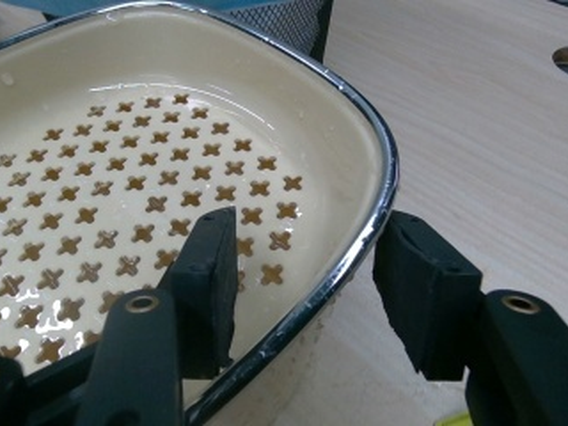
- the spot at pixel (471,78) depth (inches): 12.8
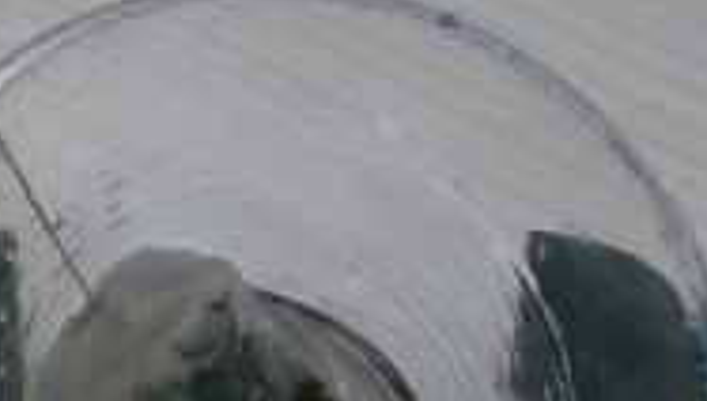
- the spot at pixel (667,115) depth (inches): 9.1
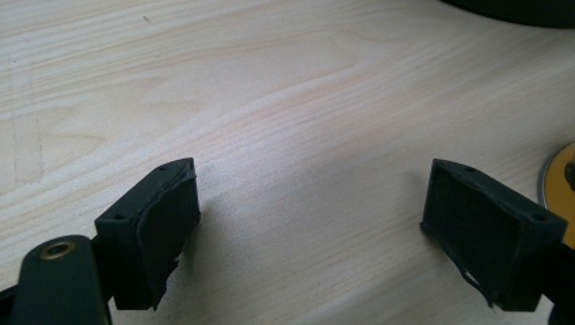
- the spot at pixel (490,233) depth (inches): 2.8
